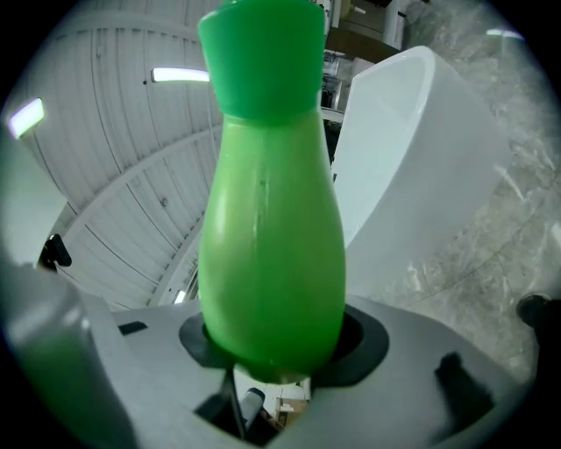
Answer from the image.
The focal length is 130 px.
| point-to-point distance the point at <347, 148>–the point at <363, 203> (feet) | 1.6 |
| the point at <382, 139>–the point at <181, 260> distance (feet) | 10.1 |
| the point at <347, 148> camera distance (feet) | 2.3 |
